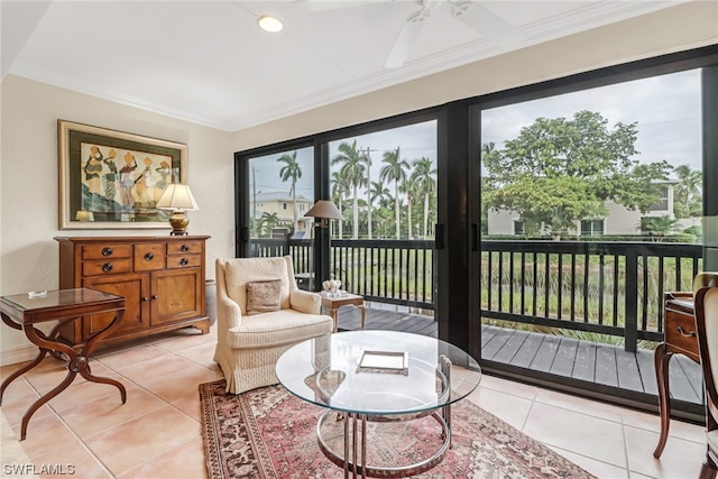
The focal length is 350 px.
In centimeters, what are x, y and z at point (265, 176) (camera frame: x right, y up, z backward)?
(-120, 80, -443)

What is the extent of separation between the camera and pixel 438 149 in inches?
115

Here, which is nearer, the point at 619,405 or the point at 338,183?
the point at 619,405

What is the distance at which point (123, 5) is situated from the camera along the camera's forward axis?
7.06 feet

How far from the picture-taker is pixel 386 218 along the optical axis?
11.1 feet

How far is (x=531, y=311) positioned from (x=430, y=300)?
2.69ft

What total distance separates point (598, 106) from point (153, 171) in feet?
13.5

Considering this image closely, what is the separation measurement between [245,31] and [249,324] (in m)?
2.05

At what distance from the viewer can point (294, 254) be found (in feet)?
13.5

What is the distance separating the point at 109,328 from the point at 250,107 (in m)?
2.72

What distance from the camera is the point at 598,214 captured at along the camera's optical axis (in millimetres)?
2371

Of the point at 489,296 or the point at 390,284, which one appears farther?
the point at 390,284

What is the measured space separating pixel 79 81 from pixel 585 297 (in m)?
4.65

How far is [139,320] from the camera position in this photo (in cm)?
319

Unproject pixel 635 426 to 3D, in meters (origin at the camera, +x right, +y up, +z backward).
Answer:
(1.59, -1.08, -1.99)

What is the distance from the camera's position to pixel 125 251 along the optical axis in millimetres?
3098

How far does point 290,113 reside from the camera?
393cm

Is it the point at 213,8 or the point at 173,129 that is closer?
the point at 213,8

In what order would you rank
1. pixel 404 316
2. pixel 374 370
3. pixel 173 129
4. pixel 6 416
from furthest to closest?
1. pixel 173 129
2. pixel 404 316
3. pixel 6 416
4. pixel 374 370

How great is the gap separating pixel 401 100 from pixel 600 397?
8.89ft

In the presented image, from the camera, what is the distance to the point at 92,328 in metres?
2.92

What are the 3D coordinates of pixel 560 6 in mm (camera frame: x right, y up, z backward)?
(1254, 1453, -2154)

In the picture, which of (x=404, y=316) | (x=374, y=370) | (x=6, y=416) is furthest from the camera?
(x=404, y=316)
